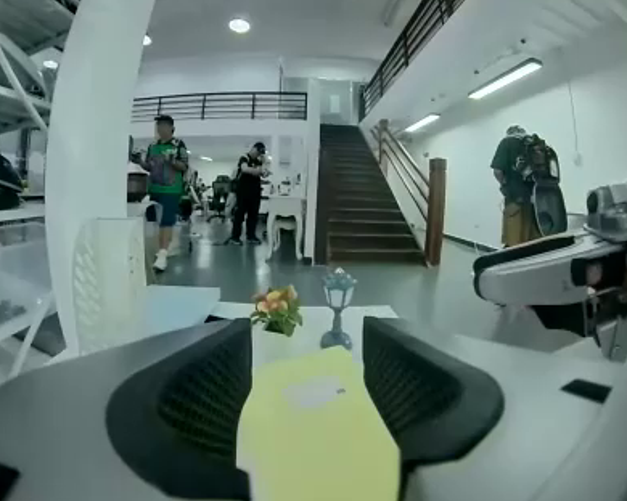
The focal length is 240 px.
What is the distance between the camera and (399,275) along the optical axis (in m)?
2.549

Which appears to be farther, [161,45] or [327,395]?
[161,45]

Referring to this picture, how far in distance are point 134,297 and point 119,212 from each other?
0.750 meters

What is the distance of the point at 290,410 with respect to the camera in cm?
35.1

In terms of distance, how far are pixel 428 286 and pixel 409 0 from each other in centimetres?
631.3

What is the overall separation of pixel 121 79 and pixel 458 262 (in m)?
3.648

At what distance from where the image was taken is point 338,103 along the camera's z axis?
19.874 feet

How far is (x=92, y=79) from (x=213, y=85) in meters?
6.723

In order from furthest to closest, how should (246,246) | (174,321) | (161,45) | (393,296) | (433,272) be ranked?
(161,45)
(246,246)
(433,272)
(393,296)
(174,321)

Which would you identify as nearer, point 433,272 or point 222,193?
point 433,272

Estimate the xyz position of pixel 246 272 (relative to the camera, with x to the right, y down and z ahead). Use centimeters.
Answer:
(-67.7, 23.4, 246.3)

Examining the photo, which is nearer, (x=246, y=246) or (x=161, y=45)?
(x=246, y=246)

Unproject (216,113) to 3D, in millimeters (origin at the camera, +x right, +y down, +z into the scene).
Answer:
(-2735, -3744, 5724)

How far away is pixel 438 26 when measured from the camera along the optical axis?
2.075 m

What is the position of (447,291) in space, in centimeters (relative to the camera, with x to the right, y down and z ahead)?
(124.1, 41.6, 215.2)

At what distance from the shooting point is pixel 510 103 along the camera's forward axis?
8.063 ft

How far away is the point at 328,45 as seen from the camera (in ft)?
16.558

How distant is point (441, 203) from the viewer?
8.715 feet

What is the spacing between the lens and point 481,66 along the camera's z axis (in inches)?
86.17

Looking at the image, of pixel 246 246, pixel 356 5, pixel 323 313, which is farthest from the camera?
pixel 356 5

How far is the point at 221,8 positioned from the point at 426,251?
6.924 meters

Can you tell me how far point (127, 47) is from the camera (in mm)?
598

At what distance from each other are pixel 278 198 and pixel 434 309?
6.421 feet
